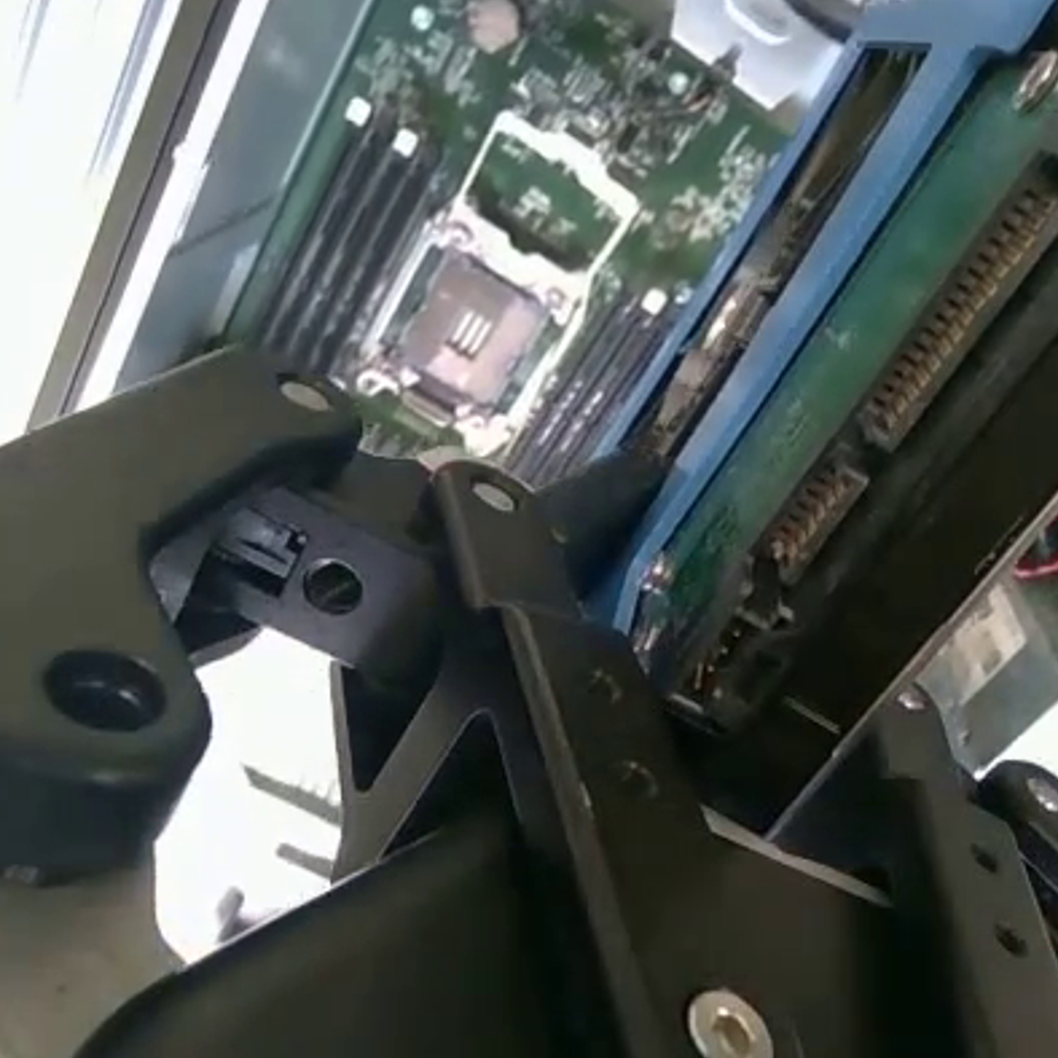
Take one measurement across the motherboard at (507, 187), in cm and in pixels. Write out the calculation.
Real size ≈ 20.2 cm
Endpoints: (372, 413), (616, 9)
Apparent size = √((616 − 372)² + (413 − 9)²) = 472 px
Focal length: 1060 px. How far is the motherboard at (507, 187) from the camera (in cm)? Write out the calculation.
Distance = focal length × real size / apparent size = 1060 × 20.2 / 472 = 45.4 cm
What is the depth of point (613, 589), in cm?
13.1
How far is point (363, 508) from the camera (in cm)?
10.1
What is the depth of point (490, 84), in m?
0.417
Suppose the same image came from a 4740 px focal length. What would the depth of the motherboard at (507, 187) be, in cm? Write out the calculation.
Distance = focal length × real size / apparent size = 4740 × 20.2 / 472 = 202.9 cm
